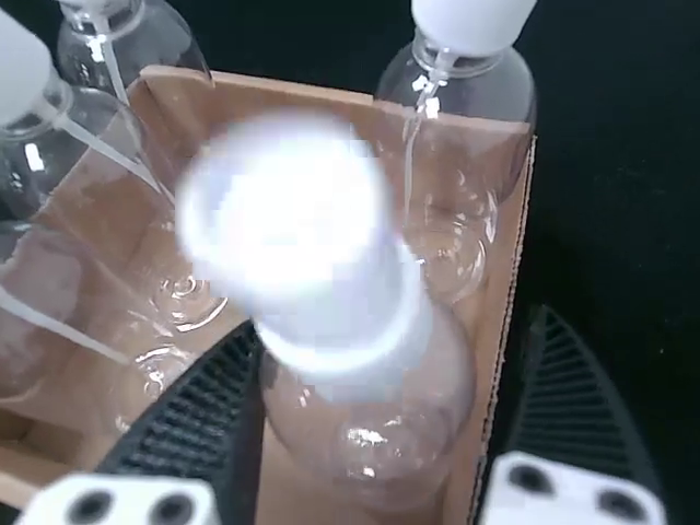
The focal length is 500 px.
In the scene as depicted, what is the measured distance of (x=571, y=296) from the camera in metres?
0.181

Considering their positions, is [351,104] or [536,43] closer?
[351,104]

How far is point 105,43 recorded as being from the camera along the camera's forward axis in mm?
135

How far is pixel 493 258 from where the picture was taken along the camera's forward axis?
17.9 cm

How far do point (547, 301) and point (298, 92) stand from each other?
11.9 centimetres

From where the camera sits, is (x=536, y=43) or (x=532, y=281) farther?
(x=536, y=43)

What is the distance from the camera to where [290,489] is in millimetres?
161

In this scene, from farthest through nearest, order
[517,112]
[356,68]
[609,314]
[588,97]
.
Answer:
[356,68] → [588,97] → [609,314] → [517,112]

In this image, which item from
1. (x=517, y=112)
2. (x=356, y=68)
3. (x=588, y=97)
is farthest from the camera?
(x=356, y=68)

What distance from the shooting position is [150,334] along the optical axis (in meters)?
0.196

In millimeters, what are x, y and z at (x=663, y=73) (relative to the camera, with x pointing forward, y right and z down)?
(226, 145, -83)

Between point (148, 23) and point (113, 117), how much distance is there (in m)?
0.031

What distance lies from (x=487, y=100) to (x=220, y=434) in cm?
9.1

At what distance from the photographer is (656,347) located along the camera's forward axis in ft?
0.551

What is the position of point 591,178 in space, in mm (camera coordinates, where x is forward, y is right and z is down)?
(204, 101, -32)

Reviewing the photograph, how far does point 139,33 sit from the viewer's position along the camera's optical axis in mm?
136

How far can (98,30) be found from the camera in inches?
5.21

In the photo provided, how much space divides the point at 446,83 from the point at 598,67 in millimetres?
162

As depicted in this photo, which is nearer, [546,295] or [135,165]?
[135,165]

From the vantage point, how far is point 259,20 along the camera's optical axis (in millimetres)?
290

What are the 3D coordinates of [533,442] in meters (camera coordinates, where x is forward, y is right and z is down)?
(0.084, 0.032, 0.031)

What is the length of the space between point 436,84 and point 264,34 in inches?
7.95
